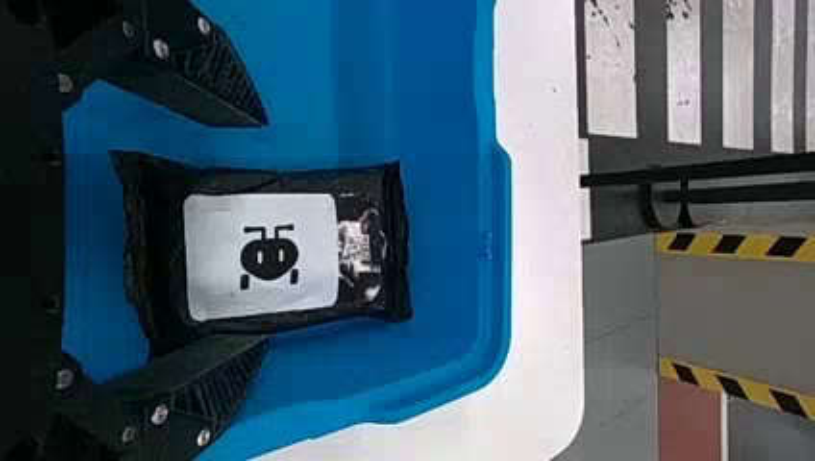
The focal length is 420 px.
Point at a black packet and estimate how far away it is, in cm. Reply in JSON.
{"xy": [264, 262], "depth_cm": 18.2}
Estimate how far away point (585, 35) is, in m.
1.65
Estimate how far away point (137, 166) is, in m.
0.16
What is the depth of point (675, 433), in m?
2.12
